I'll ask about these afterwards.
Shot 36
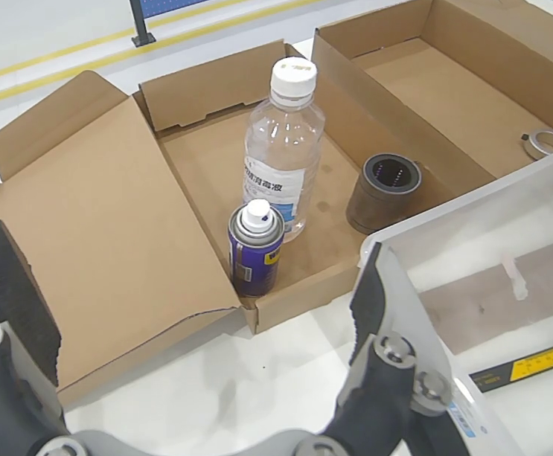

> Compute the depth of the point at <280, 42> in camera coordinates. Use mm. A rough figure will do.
477mm
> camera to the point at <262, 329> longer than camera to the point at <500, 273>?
no
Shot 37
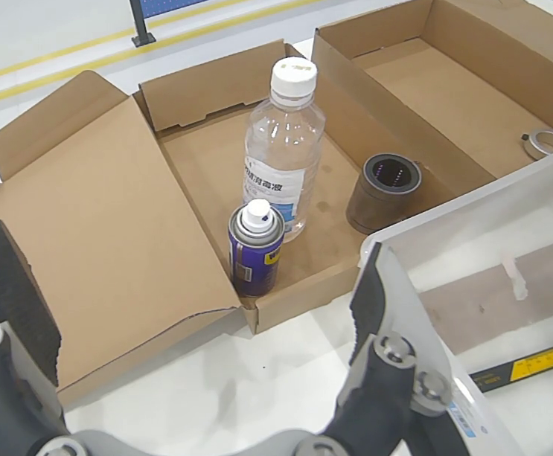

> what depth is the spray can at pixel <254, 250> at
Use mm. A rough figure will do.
276mm
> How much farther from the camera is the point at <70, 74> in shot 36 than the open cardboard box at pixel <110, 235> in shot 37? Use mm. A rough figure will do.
1551mm
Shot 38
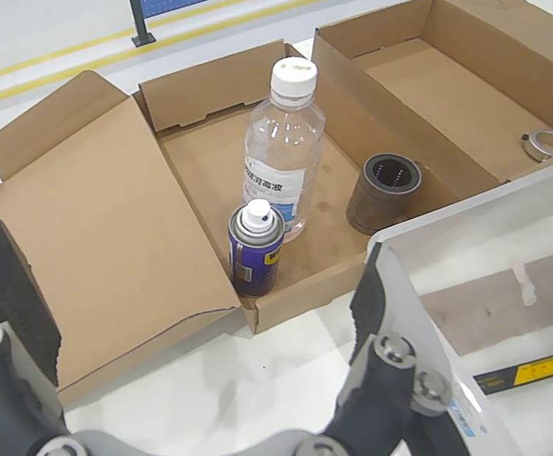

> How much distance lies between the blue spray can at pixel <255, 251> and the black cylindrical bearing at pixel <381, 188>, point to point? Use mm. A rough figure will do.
138mm
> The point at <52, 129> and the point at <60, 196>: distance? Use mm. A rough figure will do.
99mm
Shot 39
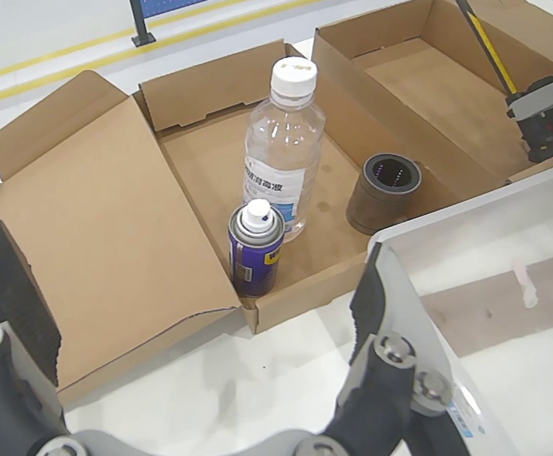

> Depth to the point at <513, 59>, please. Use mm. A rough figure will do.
523mm
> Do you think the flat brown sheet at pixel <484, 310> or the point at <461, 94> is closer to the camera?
the flat brown sheet at pixel <484, 310>
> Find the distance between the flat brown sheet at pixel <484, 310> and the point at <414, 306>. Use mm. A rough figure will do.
300mm
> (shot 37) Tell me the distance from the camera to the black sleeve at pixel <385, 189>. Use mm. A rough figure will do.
344mm
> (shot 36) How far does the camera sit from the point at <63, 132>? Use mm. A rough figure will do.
395mm
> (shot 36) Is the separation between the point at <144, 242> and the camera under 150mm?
no
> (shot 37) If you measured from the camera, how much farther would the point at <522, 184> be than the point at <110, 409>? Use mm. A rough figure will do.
64mm
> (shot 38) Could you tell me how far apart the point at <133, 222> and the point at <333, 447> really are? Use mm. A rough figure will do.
299mm
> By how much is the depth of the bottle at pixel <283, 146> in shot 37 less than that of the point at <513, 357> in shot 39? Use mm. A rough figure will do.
64mm
